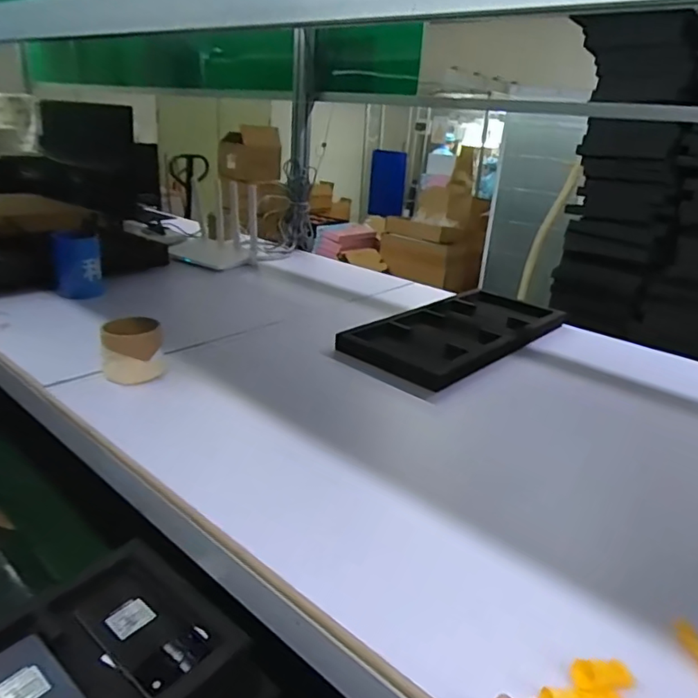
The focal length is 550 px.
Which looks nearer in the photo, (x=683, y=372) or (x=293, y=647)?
(x=293, y=647)

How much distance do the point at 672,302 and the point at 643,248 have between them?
8.44 inches

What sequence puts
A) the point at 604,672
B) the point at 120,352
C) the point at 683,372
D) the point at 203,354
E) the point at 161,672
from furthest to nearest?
the point at 683,372 > the point at 203,354 > the point at 120,352 > the point at 161,672 > the point at 604,672

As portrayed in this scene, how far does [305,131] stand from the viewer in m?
1.681

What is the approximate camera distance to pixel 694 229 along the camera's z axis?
179.3 centimetres

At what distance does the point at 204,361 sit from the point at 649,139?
1.727 meters

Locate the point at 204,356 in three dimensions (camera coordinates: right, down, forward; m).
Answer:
(-0.230, 0.011, 0.877)

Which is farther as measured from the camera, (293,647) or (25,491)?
(25,491)

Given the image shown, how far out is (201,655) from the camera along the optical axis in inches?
22.51

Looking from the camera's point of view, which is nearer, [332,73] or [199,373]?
[199,373]

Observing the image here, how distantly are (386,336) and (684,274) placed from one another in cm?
141.1

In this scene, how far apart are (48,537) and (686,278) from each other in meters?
2.015

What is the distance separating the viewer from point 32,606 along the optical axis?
1.909 ft

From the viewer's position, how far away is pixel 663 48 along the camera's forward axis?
5.819 feet

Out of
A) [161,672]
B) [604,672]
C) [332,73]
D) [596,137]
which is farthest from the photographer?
[596,137]

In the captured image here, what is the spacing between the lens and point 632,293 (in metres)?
1.958

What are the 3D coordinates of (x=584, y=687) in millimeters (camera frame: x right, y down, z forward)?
(168, 242, 390)

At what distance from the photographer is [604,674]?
396mm

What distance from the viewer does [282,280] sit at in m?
1.362

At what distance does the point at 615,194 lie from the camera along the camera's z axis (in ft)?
6.361

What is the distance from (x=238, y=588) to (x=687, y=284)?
6.068 feet

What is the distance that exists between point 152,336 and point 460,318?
0.581 m

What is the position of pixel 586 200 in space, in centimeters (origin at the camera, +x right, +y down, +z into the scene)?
(88.8, -55.6, 201.5)
